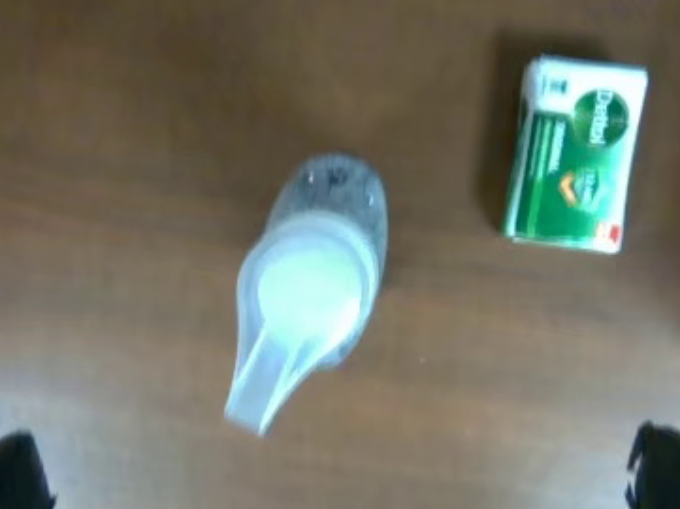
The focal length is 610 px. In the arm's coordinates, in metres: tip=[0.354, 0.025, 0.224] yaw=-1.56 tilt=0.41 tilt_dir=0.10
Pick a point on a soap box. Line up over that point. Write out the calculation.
Soap box: at (581, 95)
Spot straight below the gripper: (361, 286)
Gap right in the picture ≈ 0.104 m
Gap up in the picture ≈ 0.096 m
Picture right, in the arm's axes = (cos(yaw), sin(yaw)) = (cos(-1.56), sin(-1.56)) = (0.011, -1.000)
Picture up, in the arm's axes = (-sin(yaw), cos(yaw)) = (1.000, 0.011)
Move = gap right × picture right + gap up × picture up = 0.104 × (0.011, -1.000) + 0.096 × (1.000, 0.011) = (0.097, -0.103) m
Target = tip + move = (0.354, 0.025) + (0.097, -0.103) = (0.451, -0.078) m
Distance to move = √(0.097² + (-0.103)²) = 0.141 m
Lined up before moving (within 0.02 m)? 0.141 ≥ 0.02, so no
